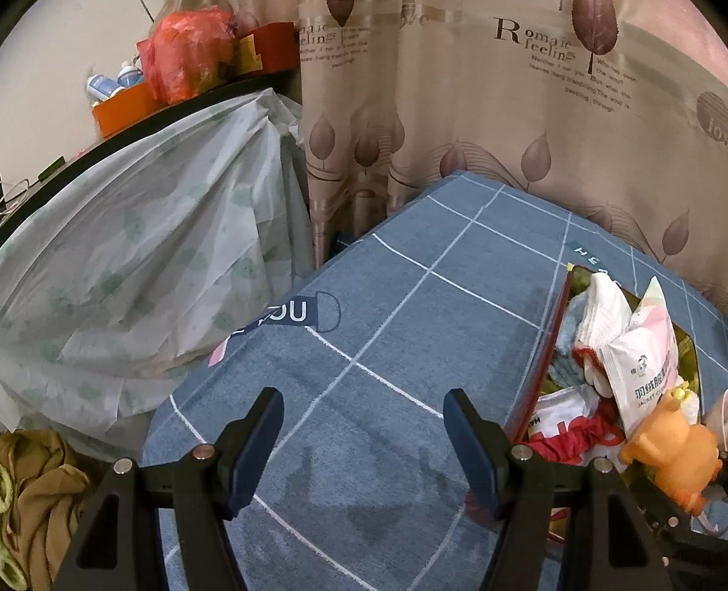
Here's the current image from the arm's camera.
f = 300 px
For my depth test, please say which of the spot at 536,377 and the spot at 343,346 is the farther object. Of the spot at 536,377 and the spot at 343,346, the more remote from the camera is the spot at 343,346.
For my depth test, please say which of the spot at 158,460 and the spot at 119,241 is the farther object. Of the spot at 158,460 and the spot at 119,241, the more remote from the camera is the spot at 119,241.
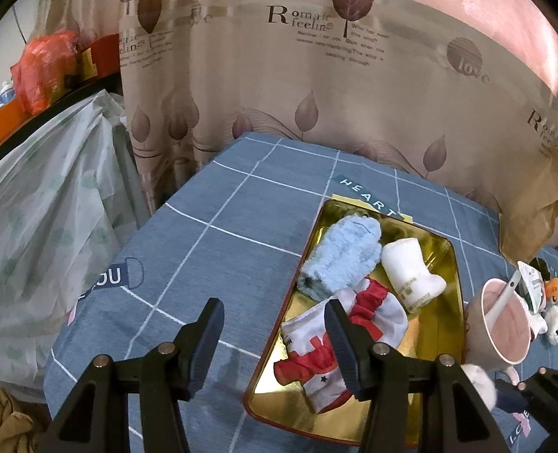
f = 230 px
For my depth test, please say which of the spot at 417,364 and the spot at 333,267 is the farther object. Of the spot at 417,364 and the spot at 333,267, the more remote from the camera is the spot at 333,267.
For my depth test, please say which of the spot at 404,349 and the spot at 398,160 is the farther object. Of the spot at 404,349 and the spot at 398,160, the more remote from the camera is the spot at 398,160.
